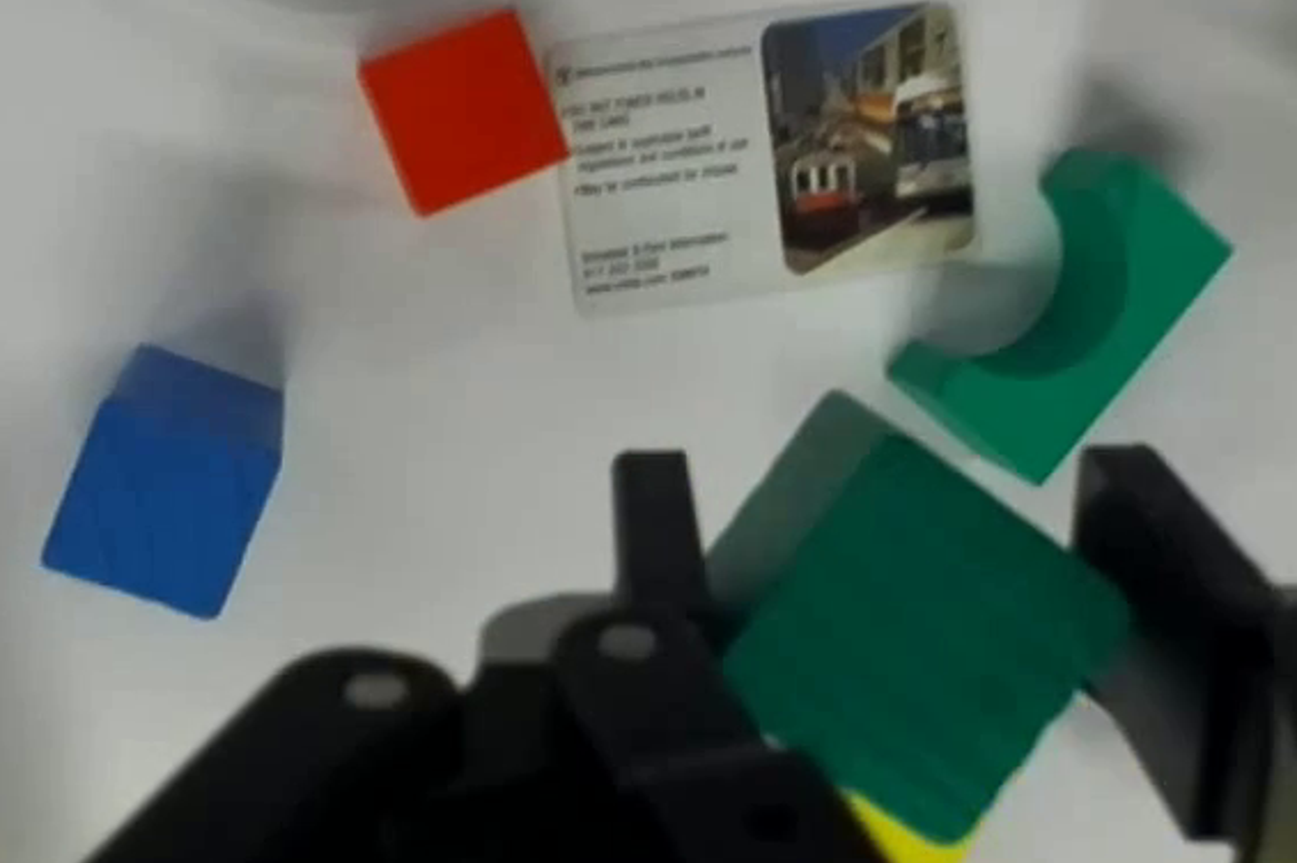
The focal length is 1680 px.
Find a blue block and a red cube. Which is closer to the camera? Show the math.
Blue block: pixel (168, 483), depth ≈ 26.4 cm
Red cube: pixel (460, 111), depth ≈ 29.8 cm
Compare the depths: 26.4 < 29.8
Closer to the camera: blue block
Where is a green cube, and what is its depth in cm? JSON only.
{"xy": [921, 627], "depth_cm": 15.0}
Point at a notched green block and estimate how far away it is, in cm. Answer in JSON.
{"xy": [1070, 315], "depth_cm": 34.4}
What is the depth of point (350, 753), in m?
0.110
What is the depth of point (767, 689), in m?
0.151
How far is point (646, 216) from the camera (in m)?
0.335
